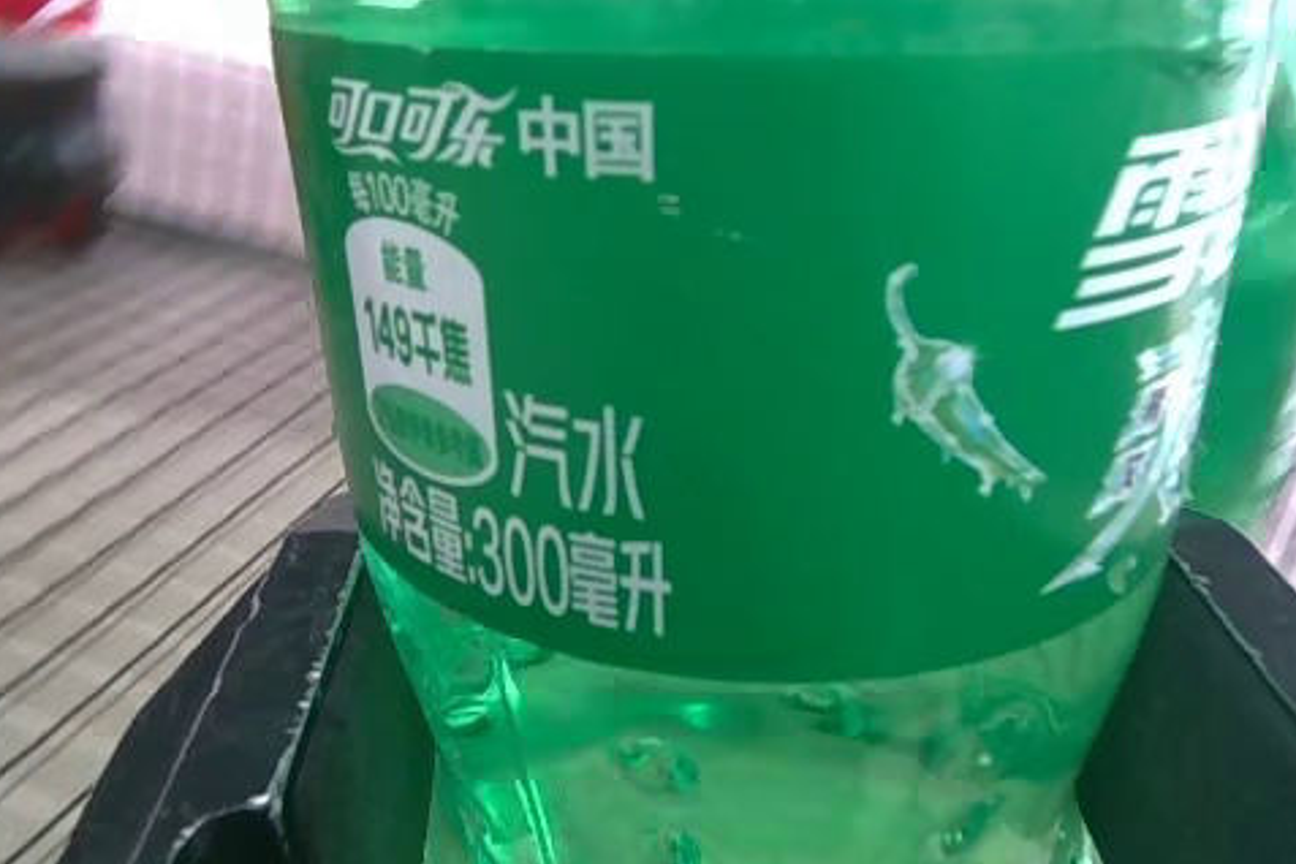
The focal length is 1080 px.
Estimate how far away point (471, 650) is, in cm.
6.6
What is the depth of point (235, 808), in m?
0.057
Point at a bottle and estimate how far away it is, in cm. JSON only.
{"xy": [726, 512], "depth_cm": 5.6}
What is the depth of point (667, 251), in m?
0.053
